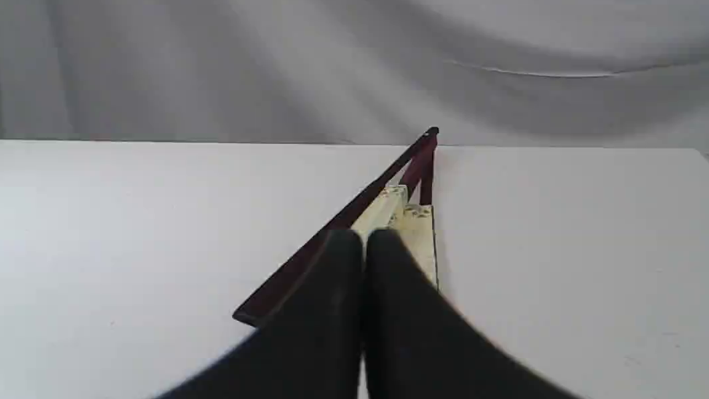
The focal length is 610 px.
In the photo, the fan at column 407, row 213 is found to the right of the gripper.
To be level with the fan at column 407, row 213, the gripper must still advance 39.4 cm.
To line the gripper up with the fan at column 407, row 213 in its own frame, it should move 4.4 cm to the right and 19.2 cm down.
